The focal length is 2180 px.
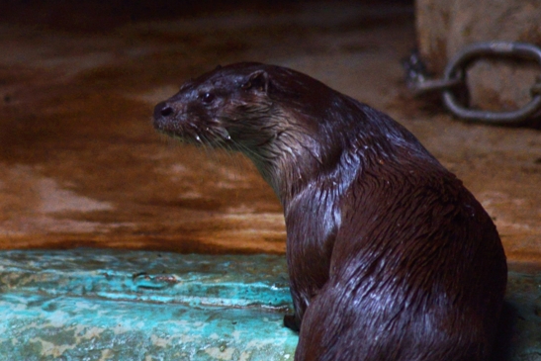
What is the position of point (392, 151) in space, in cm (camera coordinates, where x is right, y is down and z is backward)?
(29, -7, -514)

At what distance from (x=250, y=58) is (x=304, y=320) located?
25.5ft

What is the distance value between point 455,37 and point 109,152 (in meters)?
2.08

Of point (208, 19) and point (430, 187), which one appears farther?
point (208, 19)

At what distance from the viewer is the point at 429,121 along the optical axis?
996cm

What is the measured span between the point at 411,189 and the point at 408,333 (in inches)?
26.3

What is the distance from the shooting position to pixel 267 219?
291 inches

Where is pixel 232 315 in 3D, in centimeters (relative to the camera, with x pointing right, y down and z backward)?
(-9, 33, -538)

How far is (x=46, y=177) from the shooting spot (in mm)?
8364

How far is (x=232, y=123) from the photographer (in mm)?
5411

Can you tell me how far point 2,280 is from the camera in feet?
19.0

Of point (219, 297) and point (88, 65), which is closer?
point (219, 297)

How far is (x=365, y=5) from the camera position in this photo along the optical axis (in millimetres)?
15501

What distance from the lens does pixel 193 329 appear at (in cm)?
518

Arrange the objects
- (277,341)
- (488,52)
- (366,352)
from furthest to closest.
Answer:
(488,52), (277,341), (366,352)

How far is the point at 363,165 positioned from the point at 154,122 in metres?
0.97

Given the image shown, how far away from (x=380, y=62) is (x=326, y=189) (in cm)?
705

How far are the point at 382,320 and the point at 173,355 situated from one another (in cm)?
106

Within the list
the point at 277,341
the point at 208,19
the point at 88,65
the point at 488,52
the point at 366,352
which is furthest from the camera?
the point at 208,19

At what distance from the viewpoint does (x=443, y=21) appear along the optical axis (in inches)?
419

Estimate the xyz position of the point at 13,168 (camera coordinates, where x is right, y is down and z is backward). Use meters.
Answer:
(-1.02, -0.05, -8.59)

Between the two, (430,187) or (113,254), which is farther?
(113,254)

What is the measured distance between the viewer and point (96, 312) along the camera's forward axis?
17.6 ft
